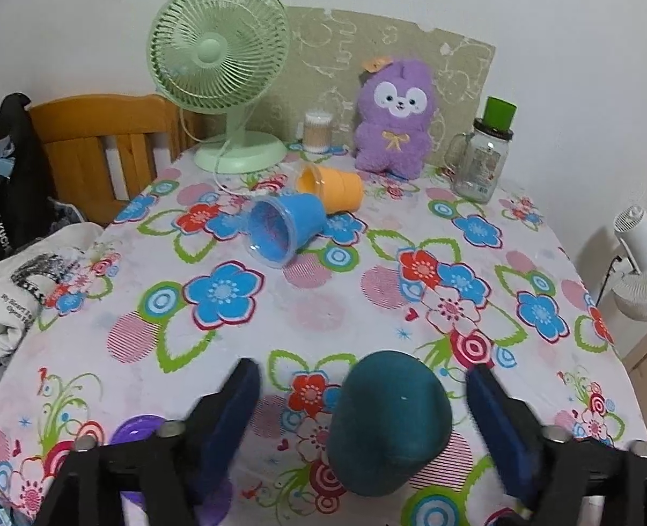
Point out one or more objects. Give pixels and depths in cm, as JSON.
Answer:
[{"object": "inverted teal cup", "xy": [389, 430], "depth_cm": 12.8}]

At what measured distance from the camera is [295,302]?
1.082 feet

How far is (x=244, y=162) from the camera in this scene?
0.537 metres

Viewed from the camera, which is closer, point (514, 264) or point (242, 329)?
point (242, 329)

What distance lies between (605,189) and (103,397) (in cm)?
102.5

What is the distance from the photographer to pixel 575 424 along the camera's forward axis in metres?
0.223

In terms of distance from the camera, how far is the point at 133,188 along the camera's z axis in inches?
29.00

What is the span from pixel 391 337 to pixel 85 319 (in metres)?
0.323

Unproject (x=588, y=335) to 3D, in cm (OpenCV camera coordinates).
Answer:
(33.6, 9.1, 31.4)

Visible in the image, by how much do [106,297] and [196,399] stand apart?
0.169 metres

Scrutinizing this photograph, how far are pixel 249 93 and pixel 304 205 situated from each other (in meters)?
0.222

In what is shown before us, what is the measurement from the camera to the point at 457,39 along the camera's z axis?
1.575 feet

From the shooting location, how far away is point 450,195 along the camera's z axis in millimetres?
546

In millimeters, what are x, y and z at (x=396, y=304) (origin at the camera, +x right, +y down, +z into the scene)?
(76, 43, 337)

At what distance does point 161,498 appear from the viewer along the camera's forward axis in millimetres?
49

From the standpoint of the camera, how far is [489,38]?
46.3cm

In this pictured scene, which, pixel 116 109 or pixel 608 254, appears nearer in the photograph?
pixel 116 109

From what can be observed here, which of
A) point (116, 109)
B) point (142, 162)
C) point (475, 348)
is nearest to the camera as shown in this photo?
point (475, 348)
